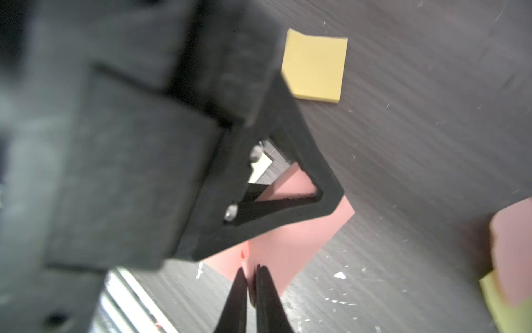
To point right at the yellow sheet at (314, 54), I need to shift 71 mm right and 102 mm up.
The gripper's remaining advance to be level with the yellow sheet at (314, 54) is 205 mm.
